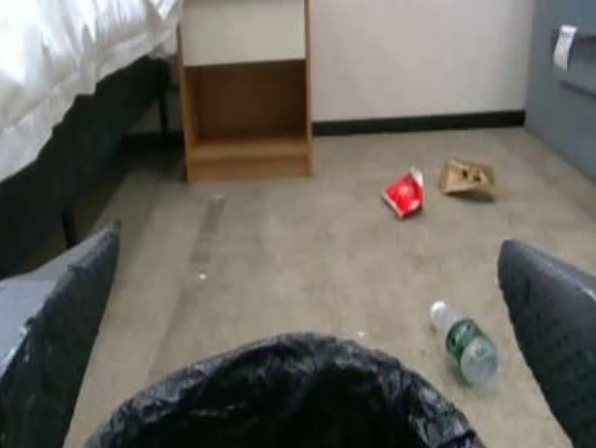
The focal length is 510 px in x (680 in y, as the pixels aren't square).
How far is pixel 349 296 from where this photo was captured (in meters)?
1.038

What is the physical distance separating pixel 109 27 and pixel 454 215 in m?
0.903

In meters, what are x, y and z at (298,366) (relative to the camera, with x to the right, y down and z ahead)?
(0.000, 0.076, 0.353)

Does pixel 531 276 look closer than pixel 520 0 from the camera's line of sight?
Yes

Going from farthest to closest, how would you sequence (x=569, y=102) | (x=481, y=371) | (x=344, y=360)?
(x=569, y=102)
(x=481, y=371)
(x=344, y=360)

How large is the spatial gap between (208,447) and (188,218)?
1.074 metres

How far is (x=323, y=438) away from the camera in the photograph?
0.357 meters

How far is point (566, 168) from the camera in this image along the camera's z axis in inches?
63.19

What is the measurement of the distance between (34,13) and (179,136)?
1308 millimetres

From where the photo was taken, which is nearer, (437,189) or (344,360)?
(344,360)

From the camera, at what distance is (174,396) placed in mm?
328

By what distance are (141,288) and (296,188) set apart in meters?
0.594

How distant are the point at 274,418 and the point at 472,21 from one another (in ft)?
5.879

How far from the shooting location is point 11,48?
0.575 metres

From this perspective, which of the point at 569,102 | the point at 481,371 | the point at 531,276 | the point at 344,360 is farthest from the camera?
the point at 569,102

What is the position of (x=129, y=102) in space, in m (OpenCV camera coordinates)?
(-0.445, -0.238, 1.314)

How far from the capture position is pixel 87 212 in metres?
1.446

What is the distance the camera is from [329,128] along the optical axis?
196.9 centimetres

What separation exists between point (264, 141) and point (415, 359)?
94.9 cm

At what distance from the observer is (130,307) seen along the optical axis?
1025 mm

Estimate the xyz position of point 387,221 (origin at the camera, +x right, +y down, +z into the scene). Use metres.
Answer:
(0.231, -0.003, 1.336)

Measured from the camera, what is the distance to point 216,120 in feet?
6.078

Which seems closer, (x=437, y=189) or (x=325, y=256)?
(x=325, y=256)
